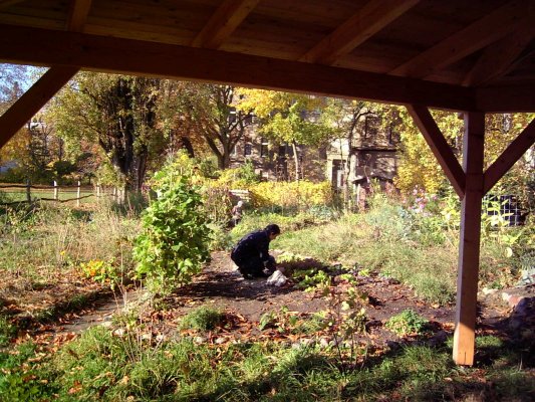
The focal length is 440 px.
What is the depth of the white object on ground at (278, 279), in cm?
732.0
